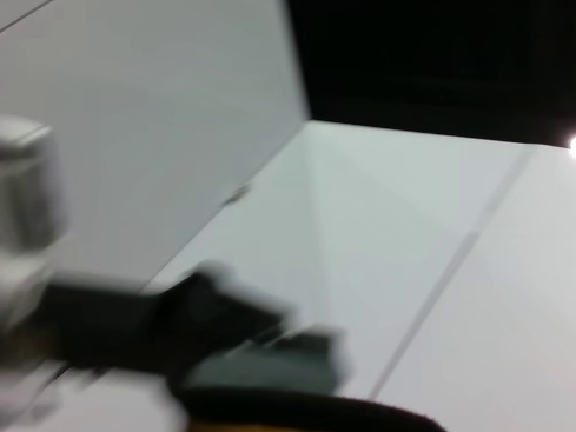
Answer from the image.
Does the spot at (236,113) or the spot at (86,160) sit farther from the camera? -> the spot at (236,113)
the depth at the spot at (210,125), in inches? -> 40.3 inches
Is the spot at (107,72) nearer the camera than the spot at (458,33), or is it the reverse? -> the spot at (107,72)
